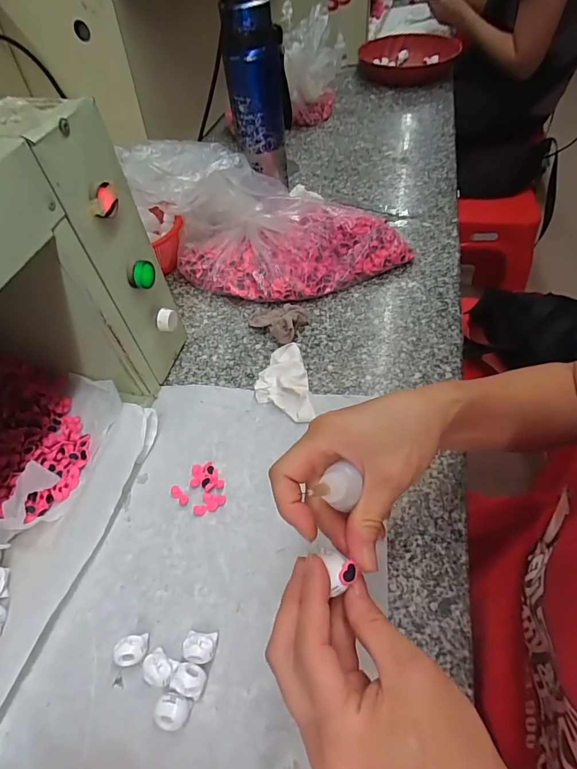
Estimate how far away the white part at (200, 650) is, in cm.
33.8
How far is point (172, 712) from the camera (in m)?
0.306
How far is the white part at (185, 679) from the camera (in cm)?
32.5
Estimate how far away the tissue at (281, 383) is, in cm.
48.9
